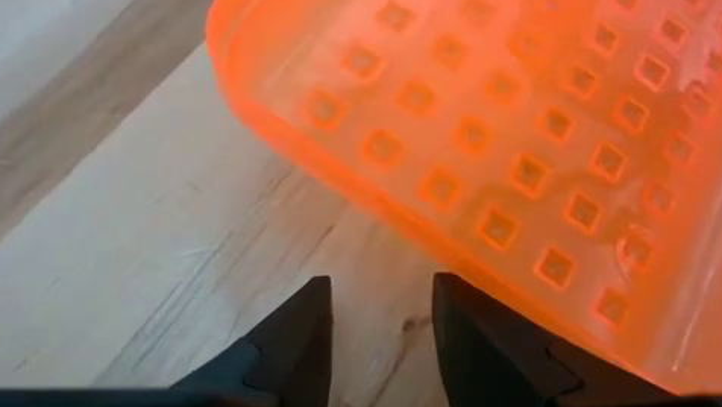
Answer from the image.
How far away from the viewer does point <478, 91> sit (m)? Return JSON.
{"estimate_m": 0.134}
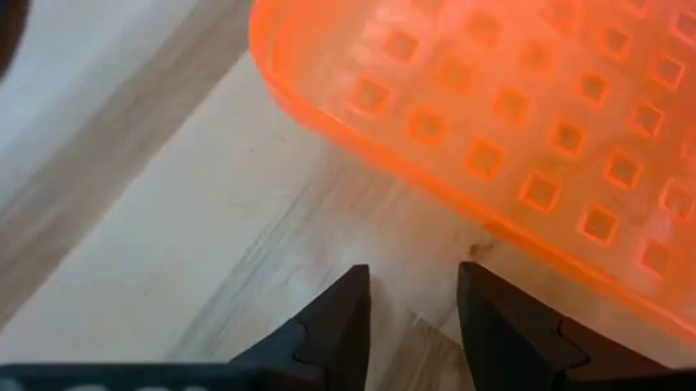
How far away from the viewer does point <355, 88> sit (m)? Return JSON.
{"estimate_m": 0.130}
